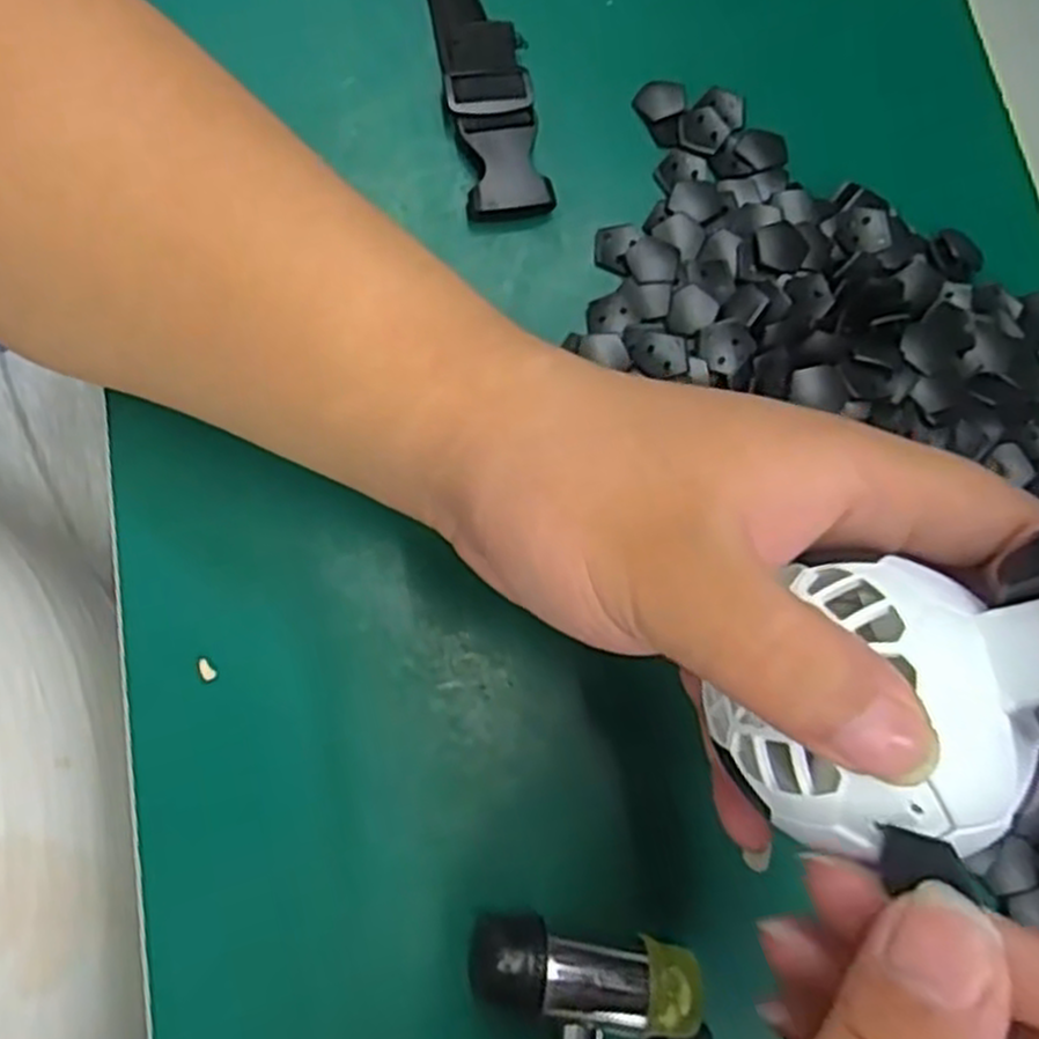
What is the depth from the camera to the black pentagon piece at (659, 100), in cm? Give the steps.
Edges: (632, 102), (686, 102)
Actual size across the view ≈ 2.0 cm
Size in pixels = 686 - 632 = 54 px
Focal length ≈ 890 px
Depth = focal length * actual size / size in pixels = 890 * 2.0 / 54 = 33.0 cm
